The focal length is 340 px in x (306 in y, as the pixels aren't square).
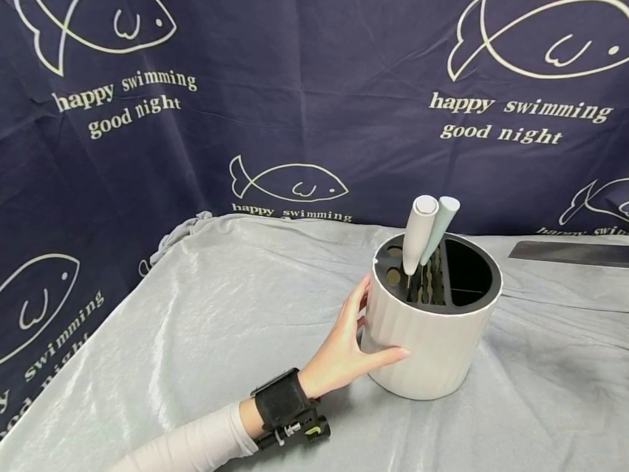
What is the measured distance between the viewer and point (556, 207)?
1.910 feet

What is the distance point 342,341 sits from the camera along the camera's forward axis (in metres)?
0.399

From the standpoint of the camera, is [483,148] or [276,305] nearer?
[483,148]

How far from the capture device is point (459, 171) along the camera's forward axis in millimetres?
567

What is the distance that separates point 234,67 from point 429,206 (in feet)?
1.401

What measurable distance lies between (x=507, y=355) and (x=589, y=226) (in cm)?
35.9

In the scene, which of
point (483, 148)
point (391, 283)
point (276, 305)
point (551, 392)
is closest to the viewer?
point (391, 283)

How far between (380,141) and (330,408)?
1.450 ft

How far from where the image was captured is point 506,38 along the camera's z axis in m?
0.421

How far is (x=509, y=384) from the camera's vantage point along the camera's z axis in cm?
46.0

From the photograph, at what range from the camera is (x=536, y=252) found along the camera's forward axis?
383mm

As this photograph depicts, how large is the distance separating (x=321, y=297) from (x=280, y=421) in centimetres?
26.5

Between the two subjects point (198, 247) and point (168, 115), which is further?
point (198, 247)

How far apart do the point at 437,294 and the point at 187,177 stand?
58.7 cm

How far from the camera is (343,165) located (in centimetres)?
60.4

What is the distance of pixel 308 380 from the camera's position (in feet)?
1.253

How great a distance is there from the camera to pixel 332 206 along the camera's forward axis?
696 millimetres

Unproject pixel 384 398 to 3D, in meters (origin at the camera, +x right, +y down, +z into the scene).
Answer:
(0.095, 0.242, 0.462)

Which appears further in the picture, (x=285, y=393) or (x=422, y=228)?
(x=285, y=393)

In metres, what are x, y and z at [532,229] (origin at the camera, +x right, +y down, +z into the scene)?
(0.439, -0.015, 0.645)

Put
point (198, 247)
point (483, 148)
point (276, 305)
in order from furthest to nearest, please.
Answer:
point (198, 247) > point (276, 305) > point (483, 148)

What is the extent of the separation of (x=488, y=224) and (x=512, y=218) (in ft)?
0.155

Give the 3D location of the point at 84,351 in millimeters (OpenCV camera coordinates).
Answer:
(-332, 186, 558)
